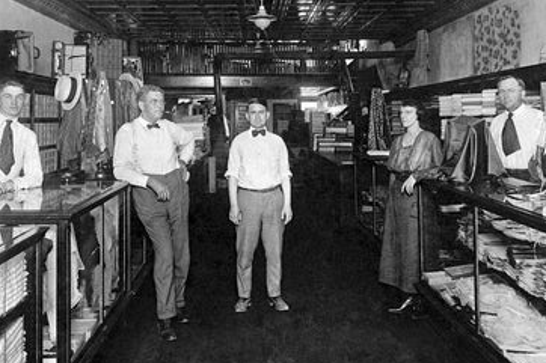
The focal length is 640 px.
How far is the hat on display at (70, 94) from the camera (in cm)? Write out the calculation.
Edges: (68, 75), (68, 110)
Actual span ≈ 29.9 cm
Span in pixels = 110 - 75 = 35 px
Depth = focal length · actual span / span in pixels = 640 · 29.9 / 35 = 546.7 cm
